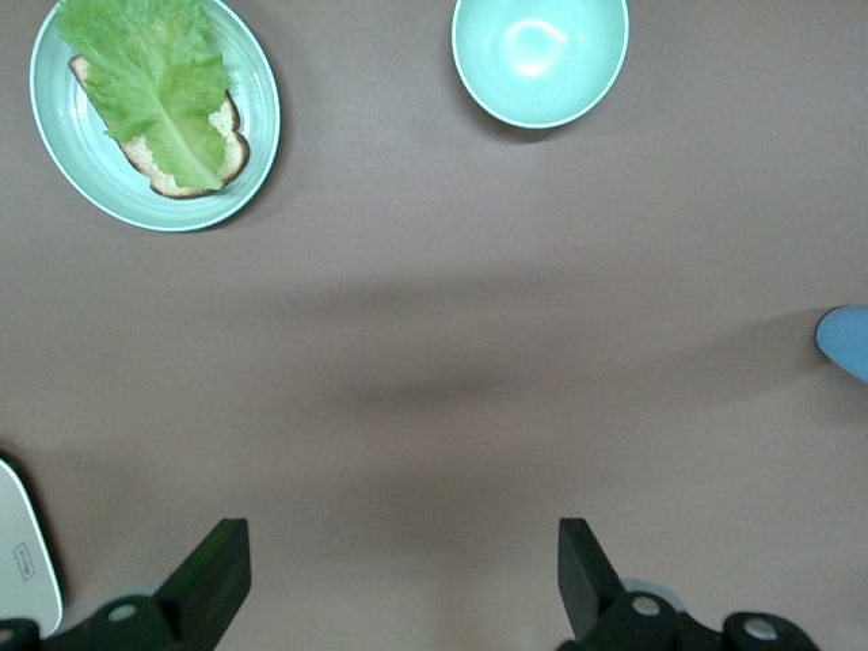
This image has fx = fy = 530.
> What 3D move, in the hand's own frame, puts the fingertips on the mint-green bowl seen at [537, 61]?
Right by 94 mm, up by 264 mm, forward by 300 mm.
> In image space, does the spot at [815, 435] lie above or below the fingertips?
Above.
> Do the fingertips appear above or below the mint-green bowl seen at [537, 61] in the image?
Below.
